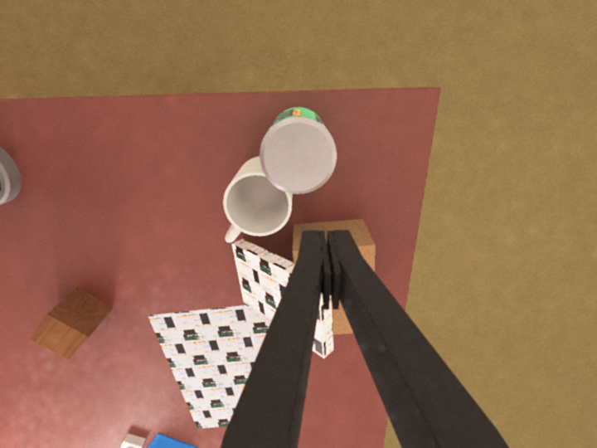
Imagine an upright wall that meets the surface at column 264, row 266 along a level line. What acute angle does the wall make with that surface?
45°
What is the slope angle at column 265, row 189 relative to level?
0°
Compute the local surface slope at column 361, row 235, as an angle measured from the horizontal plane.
90°
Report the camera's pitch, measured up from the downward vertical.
25°
